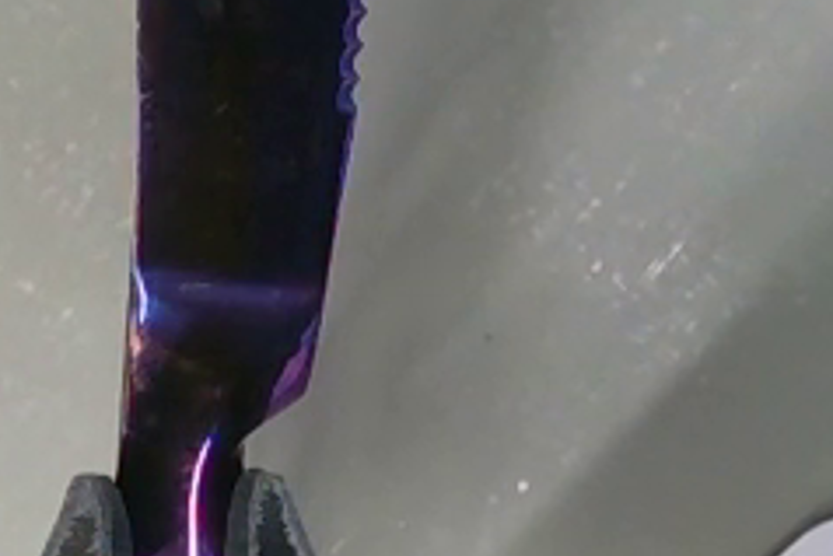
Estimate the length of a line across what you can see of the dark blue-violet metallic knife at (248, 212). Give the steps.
True size ≈ 1.8 cm
Edge pixels: (137, 207), (333, 216)
Size in the image = sqrt((333 - 137)^2 + (216 - 207)^2) = 196 px
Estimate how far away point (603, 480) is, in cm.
17.5
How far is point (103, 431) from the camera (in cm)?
18.1
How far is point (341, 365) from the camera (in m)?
0.17
